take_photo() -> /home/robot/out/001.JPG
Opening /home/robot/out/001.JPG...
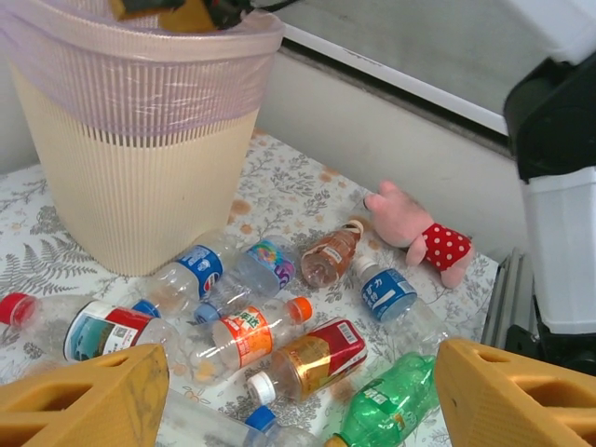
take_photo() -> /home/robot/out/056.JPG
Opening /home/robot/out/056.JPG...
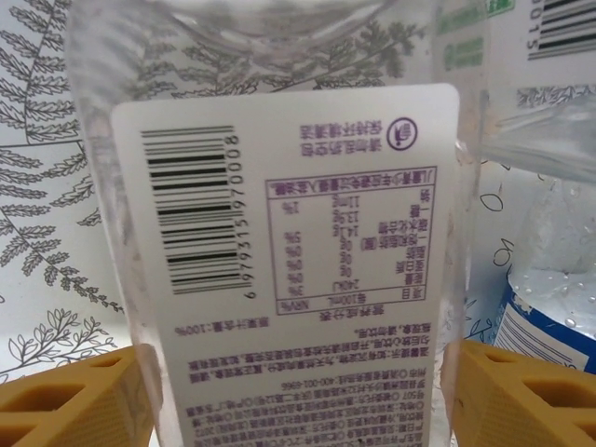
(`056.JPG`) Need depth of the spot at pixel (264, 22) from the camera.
9 centimeters
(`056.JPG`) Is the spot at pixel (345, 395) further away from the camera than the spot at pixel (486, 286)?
nope
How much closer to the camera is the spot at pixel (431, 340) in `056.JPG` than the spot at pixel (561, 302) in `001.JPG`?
30 centimeters
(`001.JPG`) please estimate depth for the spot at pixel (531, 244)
36 centimeters
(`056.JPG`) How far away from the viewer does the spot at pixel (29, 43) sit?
8 centimeters
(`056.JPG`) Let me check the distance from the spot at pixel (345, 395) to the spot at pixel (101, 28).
9 centimeters
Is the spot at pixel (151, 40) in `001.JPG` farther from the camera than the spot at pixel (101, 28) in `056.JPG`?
yep
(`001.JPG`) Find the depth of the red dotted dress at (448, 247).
58 centimeters
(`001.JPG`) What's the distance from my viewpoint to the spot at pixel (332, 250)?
50 centimeters
